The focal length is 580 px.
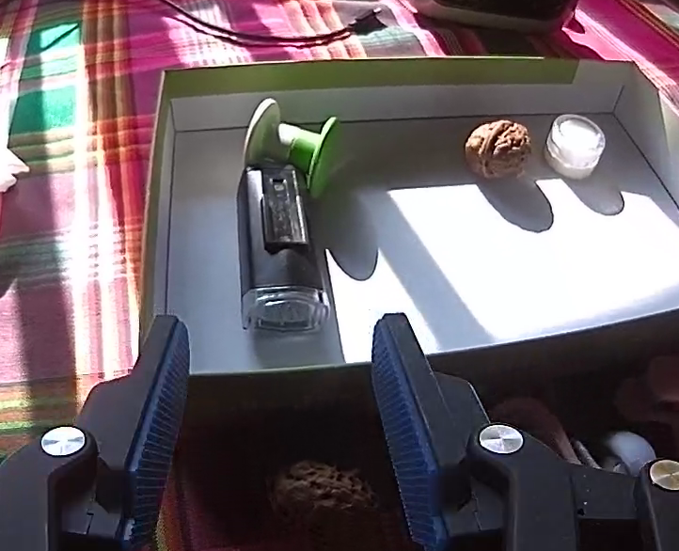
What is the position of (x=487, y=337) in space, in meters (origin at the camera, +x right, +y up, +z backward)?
(0.053, -0.023, -0.202)

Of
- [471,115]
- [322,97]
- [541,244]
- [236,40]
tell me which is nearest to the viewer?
[541,244]

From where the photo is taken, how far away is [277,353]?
191mm

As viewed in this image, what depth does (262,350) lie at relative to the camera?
19.1cm

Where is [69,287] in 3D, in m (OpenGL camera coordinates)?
(-0.100, -0.007, -0.199)

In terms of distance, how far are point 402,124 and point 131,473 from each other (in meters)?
0.224

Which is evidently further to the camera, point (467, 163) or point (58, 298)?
point (467, 163)

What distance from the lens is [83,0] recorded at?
334 mm

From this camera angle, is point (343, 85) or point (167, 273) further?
point (343, 85)

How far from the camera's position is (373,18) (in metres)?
0.334

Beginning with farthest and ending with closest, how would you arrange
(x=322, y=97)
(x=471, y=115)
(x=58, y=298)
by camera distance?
(x=471, y=115)
(x=322, y=97)
(x=58, y=298)

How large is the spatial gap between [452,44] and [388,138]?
104 millimetres

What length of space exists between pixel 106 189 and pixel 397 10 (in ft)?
0.728

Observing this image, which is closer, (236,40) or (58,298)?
(58,298)

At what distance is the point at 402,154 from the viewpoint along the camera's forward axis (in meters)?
0.256

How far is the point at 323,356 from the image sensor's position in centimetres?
19.2

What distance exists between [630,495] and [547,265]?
0.157 meters

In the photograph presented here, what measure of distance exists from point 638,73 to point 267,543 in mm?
273

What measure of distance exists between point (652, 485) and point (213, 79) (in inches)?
8.77

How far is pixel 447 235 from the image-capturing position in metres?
0.229

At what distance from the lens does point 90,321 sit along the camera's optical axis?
193 millimetres

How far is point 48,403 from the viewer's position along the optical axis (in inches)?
6.79

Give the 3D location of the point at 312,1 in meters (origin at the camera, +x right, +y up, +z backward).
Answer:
(-0.015, 0.173, -0.340)
